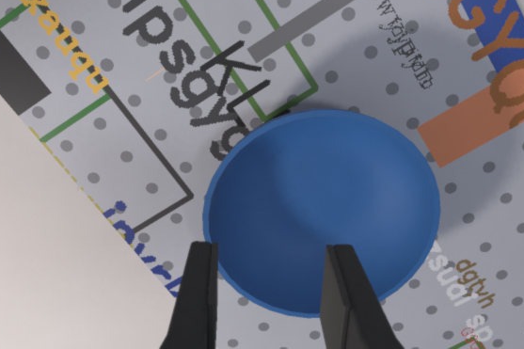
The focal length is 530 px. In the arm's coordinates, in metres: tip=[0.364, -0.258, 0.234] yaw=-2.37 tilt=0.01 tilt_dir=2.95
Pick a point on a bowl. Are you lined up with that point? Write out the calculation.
Bowl: at (319, 206)
Spot straight below the gripper: (251, 96)
Offset right in the picture ≈ 0.040 m
Offset up in the picture ≈ -0.061 m
Picture right, in the arm's axes = (cos(yaw), sin(yaw)) = (cos(-2.37), sin(-2.37)) = (-0.717, -0.697)
Picture up, in the arm's axes = (-sin(yaw), cos(yaw)) = (0.697, -0.717)
Move = offset right × picture right + offset up × picture up = 0.040 × (-0.717, -0.697) + (-0.061) × (0.697, -0.717) = (-0.071, 0.016) m
Target = tip + move = (0.364, -0.258) + (-0.071, 0.016) = (0.293, -0.242) m
Distance to move = √((-0.071)² + 0.016²) = 0.073 m
Lined up (within 0.02 m)? 0.073 ≥ 0.02, so no
